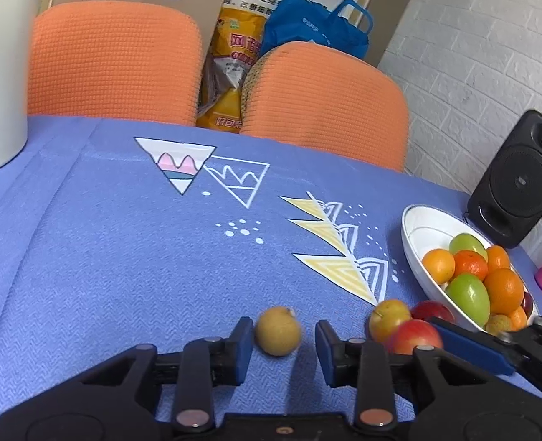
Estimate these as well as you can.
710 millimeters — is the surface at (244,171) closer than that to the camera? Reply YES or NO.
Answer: YES
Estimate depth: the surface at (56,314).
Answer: It's about 129 millimeters away.
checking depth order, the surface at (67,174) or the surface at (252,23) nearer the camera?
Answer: The surface at (67,174) is in front.
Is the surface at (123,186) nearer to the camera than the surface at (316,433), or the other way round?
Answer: Going with the surface at (316,433).
